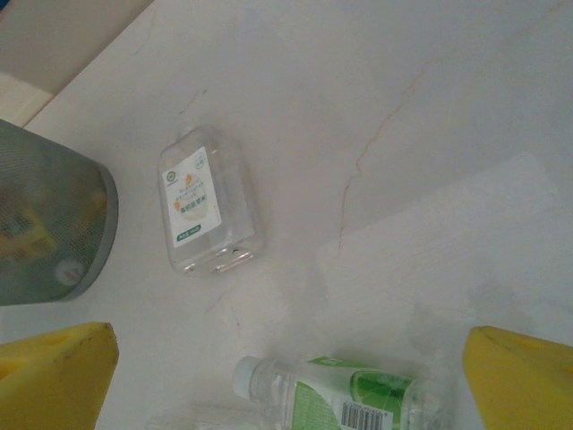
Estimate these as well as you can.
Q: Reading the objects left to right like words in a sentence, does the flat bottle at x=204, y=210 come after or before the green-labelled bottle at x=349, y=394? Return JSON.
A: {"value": "before"}
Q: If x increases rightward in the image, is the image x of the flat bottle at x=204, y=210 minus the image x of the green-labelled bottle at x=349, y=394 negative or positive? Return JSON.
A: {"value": "negative"}
